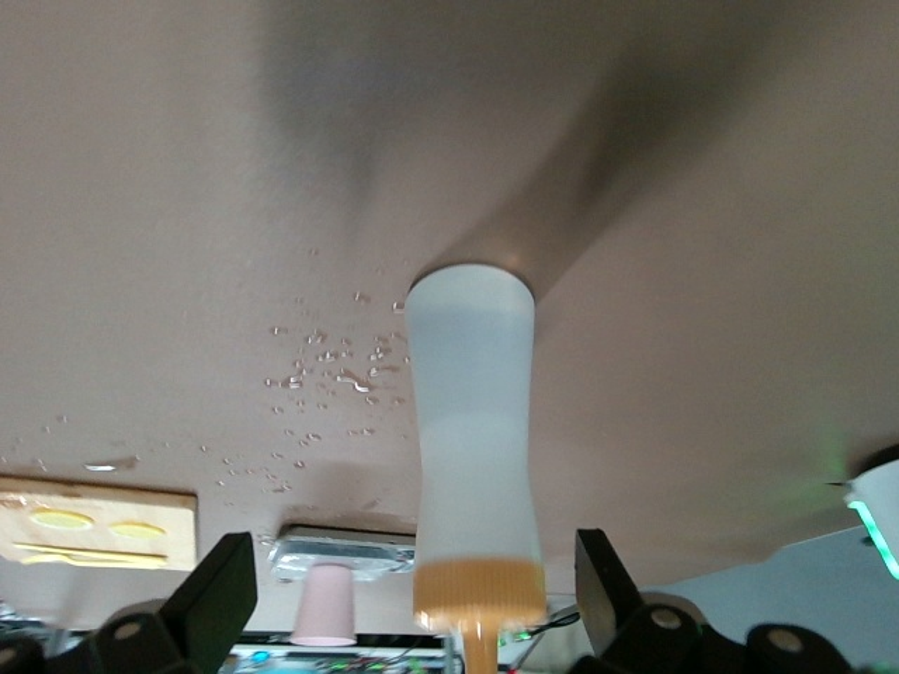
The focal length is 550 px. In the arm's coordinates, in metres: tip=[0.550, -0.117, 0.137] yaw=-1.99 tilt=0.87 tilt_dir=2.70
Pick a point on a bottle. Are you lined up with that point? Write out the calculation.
Bottle: at (475, 420)
Going straight down, the gripper lands at: (431, 207)
Gap right in the image ≈ 0.020 m
Gap up in the image ≈ -0.051 m
Image right, in the arm's axes = (cos(yaw), sin(yaw)) = (cos(-1.99), sin(-1.99)) = (-0.407, -0.913)
Image up, in the arm's axes = (-sin(yaw), cos(yaw)) = (0.913, -0.407)
Move = gap right × image right + gap up × image up = 0.020 × (-0.407, -0.913) + (-0.051) × (0.913, -0.407) = (-0.055, 0.002) m
Goal = tip + move = (0.550, -0.117) + (-0.055, 0.002) = (0.495, -0.115) m
Distance to move = √((-0.055)² + 0.002²) = 0.055 m
Lined up (within 0.02 m)? 0.055 ≥ 0.02, so no
